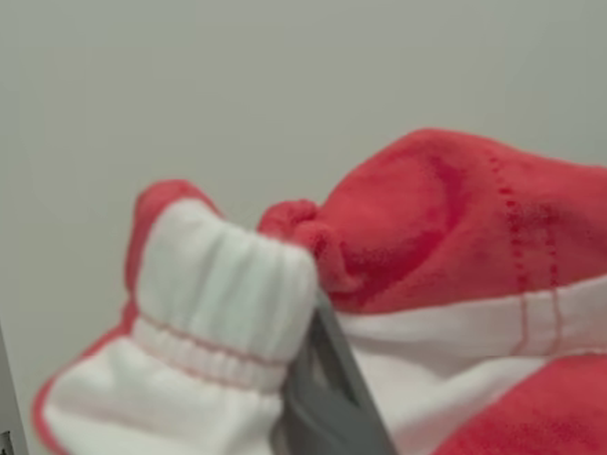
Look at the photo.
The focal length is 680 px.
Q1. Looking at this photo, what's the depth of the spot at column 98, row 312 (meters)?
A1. ~0.498 meters

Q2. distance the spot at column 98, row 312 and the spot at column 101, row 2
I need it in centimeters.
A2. ~22.5 centimeters

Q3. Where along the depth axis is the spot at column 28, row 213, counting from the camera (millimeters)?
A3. ~460 millimeters

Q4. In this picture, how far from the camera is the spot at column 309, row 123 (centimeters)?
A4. ~60.8 centimeters

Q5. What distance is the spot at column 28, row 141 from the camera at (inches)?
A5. ~17.9 inches

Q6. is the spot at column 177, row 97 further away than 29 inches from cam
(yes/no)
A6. No

